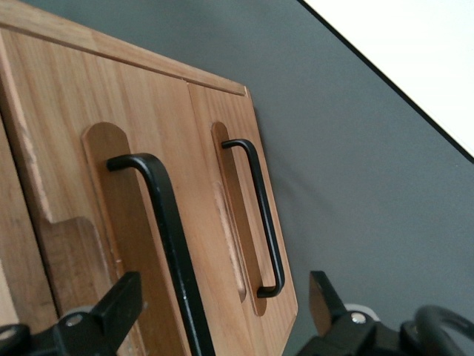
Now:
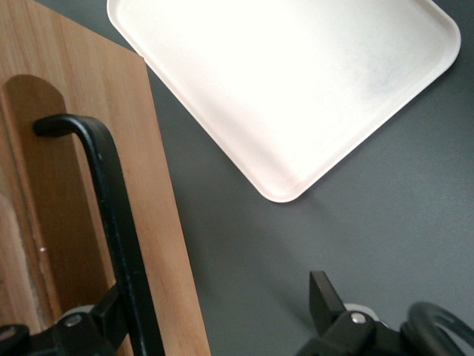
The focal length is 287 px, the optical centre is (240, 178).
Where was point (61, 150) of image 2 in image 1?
moved
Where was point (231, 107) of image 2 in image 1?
[436, 62]
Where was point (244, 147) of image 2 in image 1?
[451, 110]
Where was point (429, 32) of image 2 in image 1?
out of view
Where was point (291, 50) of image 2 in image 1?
out of view
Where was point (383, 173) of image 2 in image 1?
out of view
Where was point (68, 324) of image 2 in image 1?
on the gripper
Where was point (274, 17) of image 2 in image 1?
out of view
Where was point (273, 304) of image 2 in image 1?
out of view
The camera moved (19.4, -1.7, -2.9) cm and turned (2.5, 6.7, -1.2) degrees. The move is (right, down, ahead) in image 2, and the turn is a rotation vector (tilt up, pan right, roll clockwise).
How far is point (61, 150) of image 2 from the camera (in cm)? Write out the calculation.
In image 1: it moved, so can't triangulate
Estimated depth: about 14.5 cm
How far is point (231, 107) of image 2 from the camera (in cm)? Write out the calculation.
In image 1: (436, 62)
Lens distortion: small
With the camera's turn undone = (436, 62) rotated by (-2.5, -6.7, 1.2) degrees = (390, 87)
Shift in x = 390 - 231 = 159 px
Pixels from centre = 390 - 240 = 150 px
Depth = (focal length * move right - pixels from centre * move ahead) / shift = (287 * 19.4 - 150 * (-2.9)) / 159 = (5567.8 - (-435)) / 159 = 6002.8 / 159 = 37.8 cm
